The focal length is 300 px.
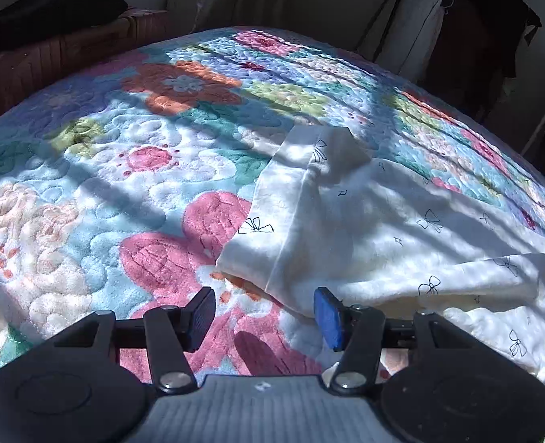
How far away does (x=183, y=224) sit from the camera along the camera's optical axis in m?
0.21

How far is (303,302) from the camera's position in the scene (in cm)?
18.2

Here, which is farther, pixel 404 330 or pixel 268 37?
pixel 268 37

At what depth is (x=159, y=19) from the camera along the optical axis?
0.50 m

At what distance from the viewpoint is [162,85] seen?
35.0 cm

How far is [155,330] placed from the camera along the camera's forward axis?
0.276 feet

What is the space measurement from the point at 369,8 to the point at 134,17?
3.260 feet

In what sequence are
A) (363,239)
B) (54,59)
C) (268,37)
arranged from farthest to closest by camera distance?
1. (268,37)
2. (54,59)
3. (363,239)

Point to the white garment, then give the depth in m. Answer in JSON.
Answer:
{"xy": [378, 232], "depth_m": 0.247}

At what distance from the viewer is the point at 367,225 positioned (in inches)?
9.66

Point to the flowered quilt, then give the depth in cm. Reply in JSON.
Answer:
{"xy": [97, 184], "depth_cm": 21.8}

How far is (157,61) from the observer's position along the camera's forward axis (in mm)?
399

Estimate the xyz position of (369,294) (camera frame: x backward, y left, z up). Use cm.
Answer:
(-18.4, -6.4, -4.8)

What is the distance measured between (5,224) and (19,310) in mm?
83

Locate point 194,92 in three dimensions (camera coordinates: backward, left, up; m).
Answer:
(-0.351, 0.100, 0.166)

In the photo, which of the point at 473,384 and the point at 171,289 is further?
the point at 171,289

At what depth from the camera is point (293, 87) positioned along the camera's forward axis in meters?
0.44

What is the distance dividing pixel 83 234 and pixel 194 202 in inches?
3.55

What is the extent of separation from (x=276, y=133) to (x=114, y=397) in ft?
1.02
